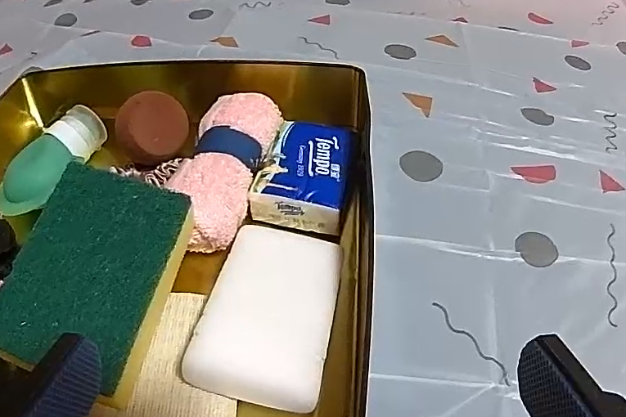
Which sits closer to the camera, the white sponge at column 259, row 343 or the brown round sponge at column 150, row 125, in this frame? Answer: The white sponge
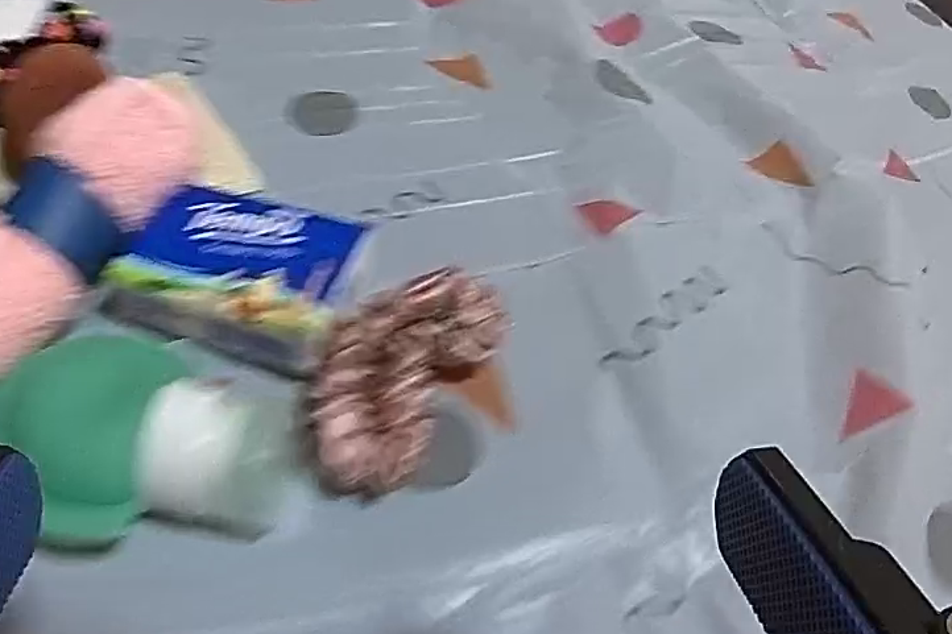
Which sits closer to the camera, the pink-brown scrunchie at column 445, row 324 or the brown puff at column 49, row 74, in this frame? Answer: The pink-brown scrunchie
